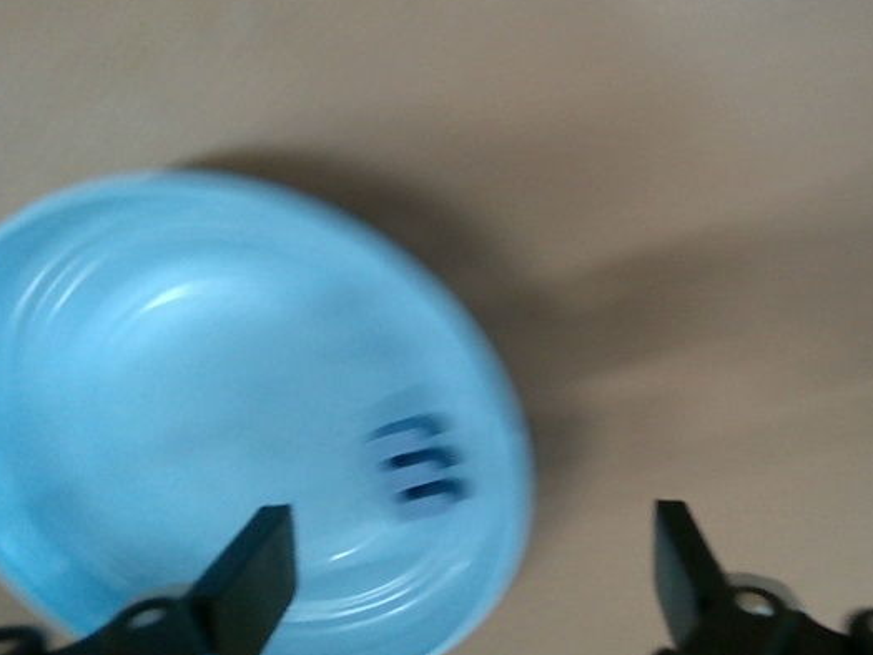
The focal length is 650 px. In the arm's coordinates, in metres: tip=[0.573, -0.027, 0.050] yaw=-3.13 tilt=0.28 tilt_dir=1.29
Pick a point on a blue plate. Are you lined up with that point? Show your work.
Blue plate: pixel (80, 369)
Spot straight below the gripper: (495, 424)
Gap right in the picture ~ -0.143 m
Gap up in the picture ~ 0.013 m
Picture right, in the arm's axes = (cos(yaw), sin(yaw)) = (cos(-3.13), sin(-3.13)) = (-1.000, -0.012)
Picture up, in the arm's axes = (-sin(yaw), cos(yaw)) = (0.012, -1.000)
Move = gap right * picture right + gap up * picture up = -0.143 * (-1.000, -0.012) + 0.013 * (0.012, -1.000) = (0.143, -0.011) m
New position = tip + move = (0.573, -0.027) + (0.143, -0.011) = (0.716, -0.038) m
Distance to move = sqrt(0.143**2 + (-0.011)**2) = 0.143 m
Lined up (within 0.02 m)? 0.143 >= 0.02, so no
